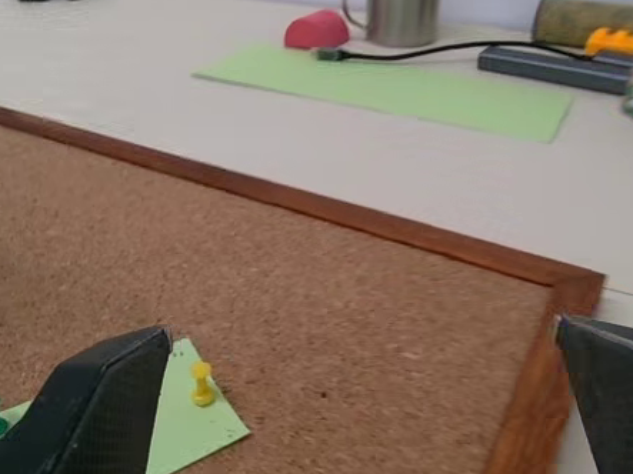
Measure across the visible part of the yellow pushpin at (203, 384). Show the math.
Real span ≈ 1.4 cm
Edge pixels: (203, 361), (203, 406)
Apparent span = 406 - 361 = 45 px
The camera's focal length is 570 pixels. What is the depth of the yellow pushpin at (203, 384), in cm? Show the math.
Distance = focal length * real span / apparent span = 570 * 1.4 / 45 = 17.7 cm
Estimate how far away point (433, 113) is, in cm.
40.9
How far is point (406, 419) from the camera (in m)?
0.180
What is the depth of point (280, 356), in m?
0.202
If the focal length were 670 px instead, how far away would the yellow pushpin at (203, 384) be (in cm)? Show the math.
Distance = focal length * real span / apparent span = 670 * 1.4 / 45 = 20.8 cm
